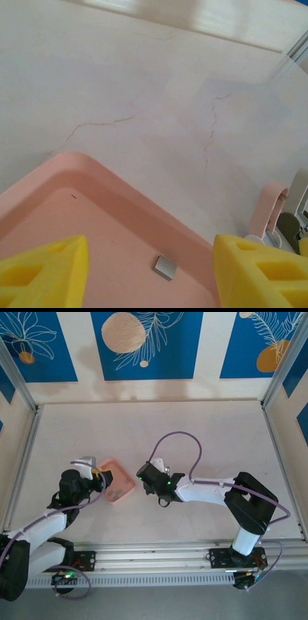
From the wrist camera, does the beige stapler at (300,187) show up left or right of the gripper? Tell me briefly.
Looks like right.

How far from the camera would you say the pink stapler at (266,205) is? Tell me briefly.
Estimated at 23.0 cm.

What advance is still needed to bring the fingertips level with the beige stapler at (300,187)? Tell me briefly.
Still 15.4 cm.

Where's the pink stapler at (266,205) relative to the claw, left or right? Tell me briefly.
Right, no doubt.

